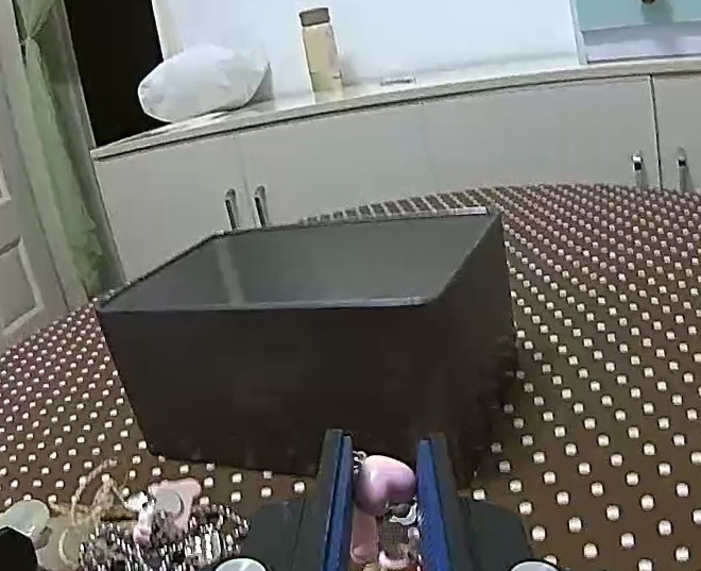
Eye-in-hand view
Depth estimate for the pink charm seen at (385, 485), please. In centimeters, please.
11.8 centimeters
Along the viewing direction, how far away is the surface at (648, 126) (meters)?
0.920 meters
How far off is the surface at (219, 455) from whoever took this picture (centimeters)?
24.6 centimeters
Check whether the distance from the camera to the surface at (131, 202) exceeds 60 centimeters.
Yes
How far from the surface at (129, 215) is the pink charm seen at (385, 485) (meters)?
1.382 meters
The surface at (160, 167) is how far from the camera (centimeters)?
131.4 centimeters
